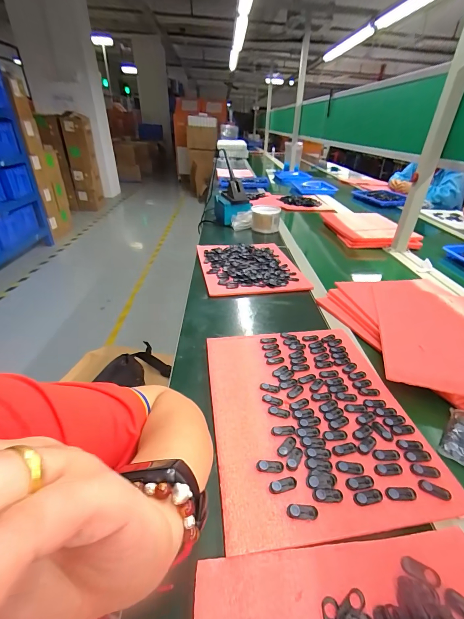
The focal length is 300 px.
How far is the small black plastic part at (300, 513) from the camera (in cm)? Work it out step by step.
Endpoints: (286, 510), (318, 514)
True span ≈ 3.3 cm
Apparent span = √((318 - 286)² + (514 - 510)²) = 32 px
Distance from the camera = focal length × true span / apparent span = 300 × 3.3 / 32 = 30.9 cm
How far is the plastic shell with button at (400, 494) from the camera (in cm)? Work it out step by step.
Endpoints: (385, 493), (416, 494)
True span ≈ 3.4 cm
Apparent span = √((416 - 385)² + (494 - 493)²) = 31 px
Distance from the camera = focal length × true span / apparent span = 300 × 3.4 / 31 = 32.9 cm
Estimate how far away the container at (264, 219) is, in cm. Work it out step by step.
Endpoints: (251, 219), (280, 219)
True span ≈ 11.0 cm
Apparent span = 280 - 251 = 29 px
Distance from the camera = focal length × true span / apparent span = 300 × 11.0 / 29 = 113.8 cm
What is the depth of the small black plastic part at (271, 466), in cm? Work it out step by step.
Endpoints: (256, 465), (283, 468)
True span ≈ 3.2 cm
Apparent span = √((283 - 256)² + (468 - 465)²) = 27 px
Distance from the camera = focal length × true span / apparent span = 300 × 3.2 / 27 = 35.6 cm
